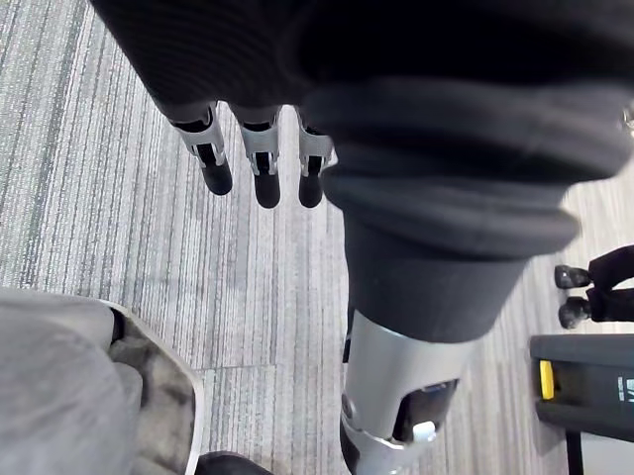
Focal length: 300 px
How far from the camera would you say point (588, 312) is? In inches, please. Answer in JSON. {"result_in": 42.5}
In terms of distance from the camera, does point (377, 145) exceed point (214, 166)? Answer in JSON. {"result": false}
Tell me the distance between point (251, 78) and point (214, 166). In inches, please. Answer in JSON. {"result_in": 3.8}
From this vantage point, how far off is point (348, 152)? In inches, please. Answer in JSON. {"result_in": 2.5}
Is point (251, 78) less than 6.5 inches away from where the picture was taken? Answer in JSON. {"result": true}
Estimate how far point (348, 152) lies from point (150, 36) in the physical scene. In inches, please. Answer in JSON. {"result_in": 2.0}
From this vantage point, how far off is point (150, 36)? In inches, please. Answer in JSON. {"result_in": 2.5}
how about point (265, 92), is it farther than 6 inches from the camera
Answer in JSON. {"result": false}
